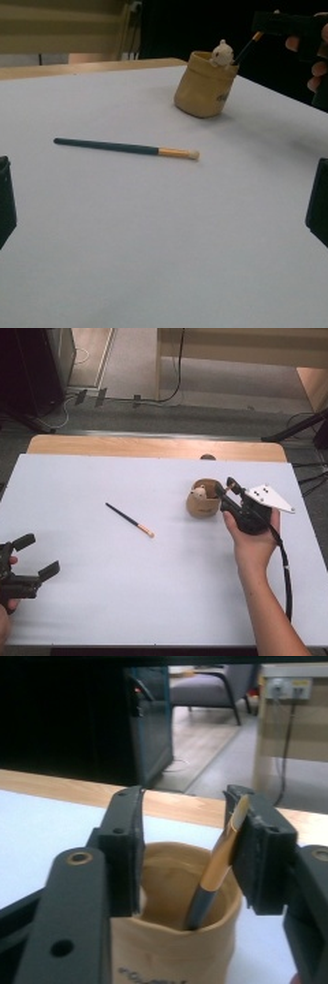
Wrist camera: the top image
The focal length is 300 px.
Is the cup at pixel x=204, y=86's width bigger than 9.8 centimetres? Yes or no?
No.
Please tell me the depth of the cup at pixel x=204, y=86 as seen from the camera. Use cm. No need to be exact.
Roughly 41 centimetres.
